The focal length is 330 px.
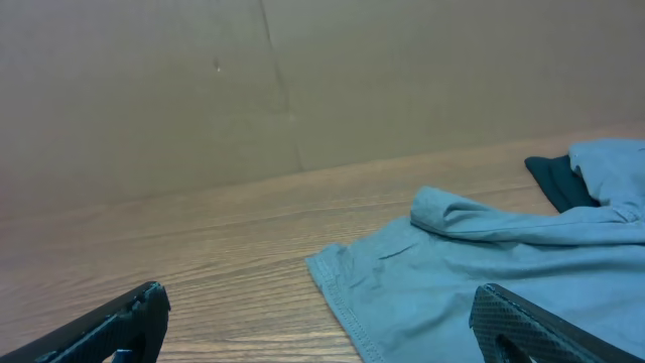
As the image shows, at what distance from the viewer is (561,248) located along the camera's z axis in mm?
313

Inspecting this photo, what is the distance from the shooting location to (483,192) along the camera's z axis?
45.2 cm

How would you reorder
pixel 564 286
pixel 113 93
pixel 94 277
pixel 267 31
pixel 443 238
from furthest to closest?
1. pixel 113 93
2. pixel 267 31
3. pixel 94 277
4. pixel 443 238
5. pixel 564 286

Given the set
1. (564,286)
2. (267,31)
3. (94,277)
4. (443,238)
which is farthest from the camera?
(267,31)

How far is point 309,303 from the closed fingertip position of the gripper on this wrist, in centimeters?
26.0

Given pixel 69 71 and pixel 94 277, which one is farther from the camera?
pixel 69 71

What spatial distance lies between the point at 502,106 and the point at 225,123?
0.491 meters

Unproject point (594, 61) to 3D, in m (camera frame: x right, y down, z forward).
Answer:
(0.439, -0.191, 0.518)

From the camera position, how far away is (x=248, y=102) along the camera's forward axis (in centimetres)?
58.2

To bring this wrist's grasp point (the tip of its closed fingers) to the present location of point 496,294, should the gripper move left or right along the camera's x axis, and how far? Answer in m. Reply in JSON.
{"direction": "right", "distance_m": 0.046}

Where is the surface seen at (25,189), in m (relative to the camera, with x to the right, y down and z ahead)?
(-0.636, 0.019, 0.700)

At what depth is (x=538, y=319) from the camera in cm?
6.9

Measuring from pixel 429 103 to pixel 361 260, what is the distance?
12.90 inches

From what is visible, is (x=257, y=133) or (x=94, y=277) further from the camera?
(x=257, y=133)

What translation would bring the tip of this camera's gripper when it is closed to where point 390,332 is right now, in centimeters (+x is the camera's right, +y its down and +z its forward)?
(6.1, 9.6, 18.6)

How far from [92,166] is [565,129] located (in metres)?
0.906

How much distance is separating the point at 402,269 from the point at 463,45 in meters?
0.383

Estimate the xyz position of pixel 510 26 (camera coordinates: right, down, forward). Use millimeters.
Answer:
(297, -239, 504)

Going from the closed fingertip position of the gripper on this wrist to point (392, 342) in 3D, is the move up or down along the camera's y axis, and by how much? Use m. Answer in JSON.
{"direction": "down", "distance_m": 0.101}

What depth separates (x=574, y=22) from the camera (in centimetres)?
49.7

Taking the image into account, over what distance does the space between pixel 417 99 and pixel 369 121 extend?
0.296 feet

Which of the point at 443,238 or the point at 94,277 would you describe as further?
the point at 94,277

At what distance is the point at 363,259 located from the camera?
376 mm

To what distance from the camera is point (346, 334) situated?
0.295 metres

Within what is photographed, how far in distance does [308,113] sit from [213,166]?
8.74 inches

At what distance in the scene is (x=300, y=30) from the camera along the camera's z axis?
20.61 inches

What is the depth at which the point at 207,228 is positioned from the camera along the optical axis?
0.521 metres
